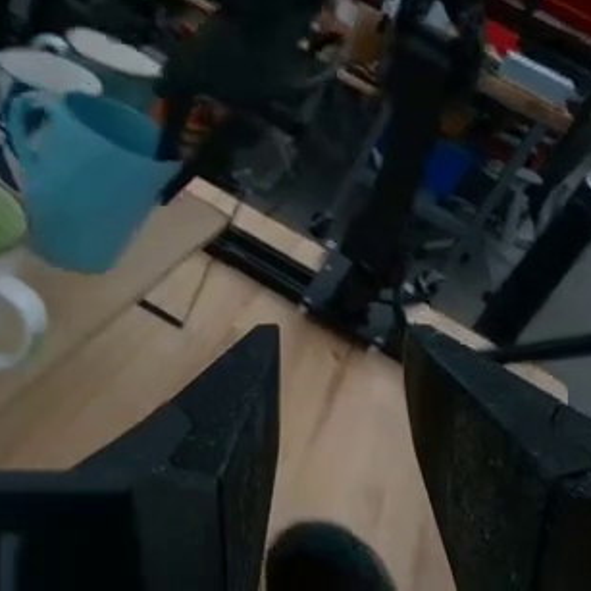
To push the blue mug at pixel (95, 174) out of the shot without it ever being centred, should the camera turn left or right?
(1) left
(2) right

(2) right

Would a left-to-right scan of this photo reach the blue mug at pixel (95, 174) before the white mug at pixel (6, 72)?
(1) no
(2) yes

(1) no

